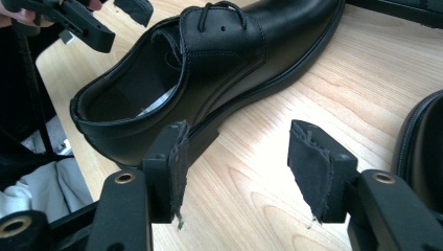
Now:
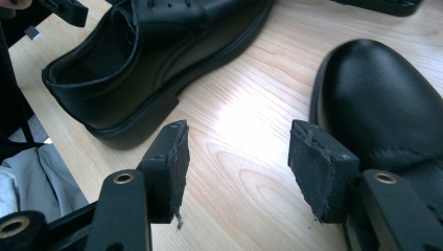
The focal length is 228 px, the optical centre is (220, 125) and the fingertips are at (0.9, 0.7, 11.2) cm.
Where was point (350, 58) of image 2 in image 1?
out of view
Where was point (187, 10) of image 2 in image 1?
[242, 35]
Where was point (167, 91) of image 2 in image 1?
[209, 124]
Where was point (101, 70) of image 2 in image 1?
[138, 97]
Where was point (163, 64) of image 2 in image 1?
[209, 97]
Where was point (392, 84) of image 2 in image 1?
out of view
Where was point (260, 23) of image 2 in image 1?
[322, 46]
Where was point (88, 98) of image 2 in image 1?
[120, 137]
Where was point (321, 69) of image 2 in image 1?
[418, 114]
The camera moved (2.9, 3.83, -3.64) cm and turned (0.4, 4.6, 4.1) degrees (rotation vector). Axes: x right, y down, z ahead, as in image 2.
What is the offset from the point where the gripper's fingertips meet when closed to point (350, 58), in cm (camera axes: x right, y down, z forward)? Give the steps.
In image 1: out of view, so can't triangulate
Depth by eye ≈ 16.5 cm
Right of the camera = (x − centre x) × depth ÷ focal length = (350 − 220) × 16.5 ÷ 228 = 9.4 cm
Down from the camera = (y − centre y) × depth ÷ focal length = (58 − 125) × 16.5 ÷ 228 = -4.8 cm
Offset = (right, down, depth) − fingertips = (9.4, -4.8, 16.5) − (0.9, 0.7, 11.2) = (8.5, -5.5, 5.3) cm
Between the fingers? no
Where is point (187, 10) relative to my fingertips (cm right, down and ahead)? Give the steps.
In image 1: (242, 35)
Lens distortion: small
Without the rotation = (242, 35) rotated by (-0.4, -4.6, -4.1) degrees = (217, 36)
Shift in x = 217 − 187 = 30 px
Pixels from centre = 217 − 220 = -3 px
Depth = (focal length × move right − pixels from centre × move ahead) ÷ shift = (228 × 2.9 − (-3) × (-3.64)) ÷ 30 = (661.2 − 10.92) ÷ 30 = 650.28 ÷ 30 = 21.7 cm
Right of the camera = (x − centre x) × depth ÷ focal length = (187 − 220) × 21.7 ÷ 228 = -3.1 cm
Down from the camera = (y − centre y) × depth ÷ focal length = (10 − 125) × 21.7 ÷ 228 = -10.9 cm
Offset = (right, down, depth) − fingertips = (-3.1, -10.9, 21.7) − (0.9, 0.7, 11.2) = (-4.0, -11.6, 10.5) cm
Between the fingers? no
